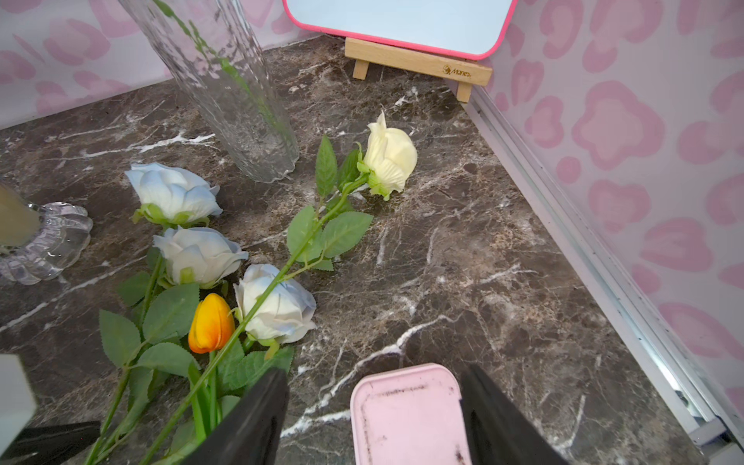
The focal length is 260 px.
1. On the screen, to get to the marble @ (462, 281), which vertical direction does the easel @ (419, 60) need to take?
Down
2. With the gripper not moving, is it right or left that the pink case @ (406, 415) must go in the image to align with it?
Left
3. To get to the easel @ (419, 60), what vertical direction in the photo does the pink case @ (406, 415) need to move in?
Up
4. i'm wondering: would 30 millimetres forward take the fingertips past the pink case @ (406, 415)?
Nope
